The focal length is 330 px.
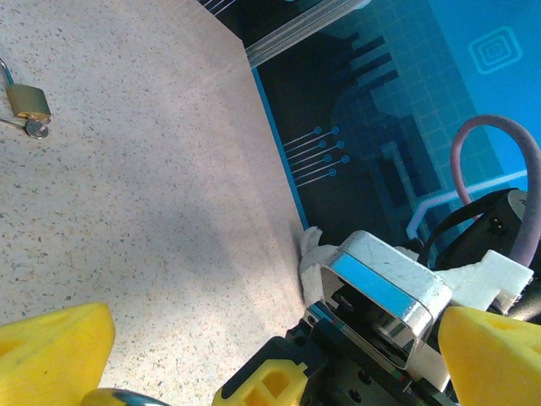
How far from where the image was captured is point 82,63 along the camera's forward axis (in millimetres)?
335

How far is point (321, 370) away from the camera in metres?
0.155

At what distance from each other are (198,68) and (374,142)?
41.4 cm

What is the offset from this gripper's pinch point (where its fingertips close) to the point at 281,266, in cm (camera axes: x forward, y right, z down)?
(48.2, 1.9, 7.8)

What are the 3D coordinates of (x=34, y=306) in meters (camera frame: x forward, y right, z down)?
(0.222, -0.161, 0.071)

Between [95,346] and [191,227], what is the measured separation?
31.6 cm

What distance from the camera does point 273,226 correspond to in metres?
0.604

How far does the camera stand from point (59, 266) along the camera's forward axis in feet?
0.806

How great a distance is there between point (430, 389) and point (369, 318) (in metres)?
0.049

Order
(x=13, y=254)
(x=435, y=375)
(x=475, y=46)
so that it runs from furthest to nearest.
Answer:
(x=475, y=46) → (x=13, y=254) → (x=435, y=375)

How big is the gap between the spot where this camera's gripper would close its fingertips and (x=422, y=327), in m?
0.051

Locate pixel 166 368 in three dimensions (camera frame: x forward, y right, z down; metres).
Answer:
(0.297, -0.095, 0.150)

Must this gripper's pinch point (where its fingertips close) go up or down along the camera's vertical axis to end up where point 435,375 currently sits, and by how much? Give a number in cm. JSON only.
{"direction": "down", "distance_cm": 4.1}

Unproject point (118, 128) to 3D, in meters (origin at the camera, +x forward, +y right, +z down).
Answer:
(0.348, -0.161, -0.078)

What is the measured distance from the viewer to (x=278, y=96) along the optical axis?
847 mm

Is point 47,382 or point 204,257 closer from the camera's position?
point 47,382

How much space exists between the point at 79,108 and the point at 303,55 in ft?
2.087

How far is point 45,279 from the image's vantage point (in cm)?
23.4

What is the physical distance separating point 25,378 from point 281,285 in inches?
19.68

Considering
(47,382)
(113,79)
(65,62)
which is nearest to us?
(47,382)

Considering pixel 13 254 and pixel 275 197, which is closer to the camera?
pixel 13 254

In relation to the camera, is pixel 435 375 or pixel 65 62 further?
pixel 65 62

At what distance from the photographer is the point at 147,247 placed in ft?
1.072

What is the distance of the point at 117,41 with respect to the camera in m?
0.396

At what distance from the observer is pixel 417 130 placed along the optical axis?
27.70 inches

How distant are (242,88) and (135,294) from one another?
53.0 centimetres

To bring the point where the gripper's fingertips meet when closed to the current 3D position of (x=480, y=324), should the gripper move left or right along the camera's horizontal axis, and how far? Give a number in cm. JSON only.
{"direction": "right", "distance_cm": 4.8}
